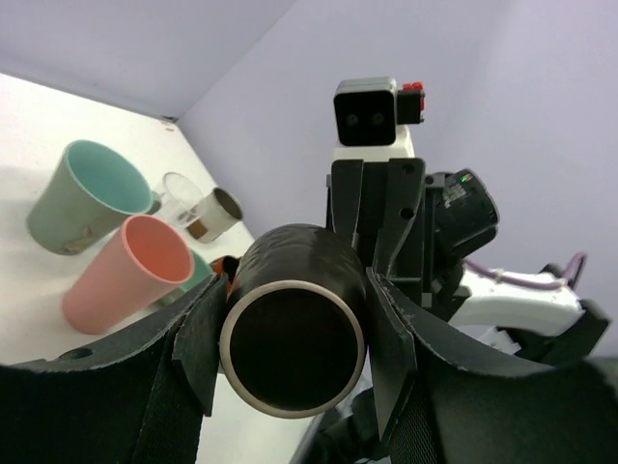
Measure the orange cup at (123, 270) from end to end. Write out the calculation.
Physical size: about 14.2 cm
Endpoints: (62, 309), (179, 236)
Apparent size = sqrt((179 - 62)^2 + (309 - 236)^2) = 138 px
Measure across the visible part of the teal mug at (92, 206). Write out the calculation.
Physical size: about 13.3 cm
Endpoints: (66, 254), (120, 156)
Apparent size = sqrt((120 - 66)^2 + (254 - 156)^2) = 112 px
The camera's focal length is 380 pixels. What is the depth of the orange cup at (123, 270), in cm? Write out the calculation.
Distance = focal length * physical size / apparent size = 380 * 14.2 / 138 = 39.1 cm
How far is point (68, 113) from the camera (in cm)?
60.5
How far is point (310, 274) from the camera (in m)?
0.134
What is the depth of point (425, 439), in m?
0.084
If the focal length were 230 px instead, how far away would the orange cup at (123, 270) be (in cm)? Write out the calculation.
Distance = focal length * physical size / apparent size = 230 * 14.2 / 138 = 23.7 cm
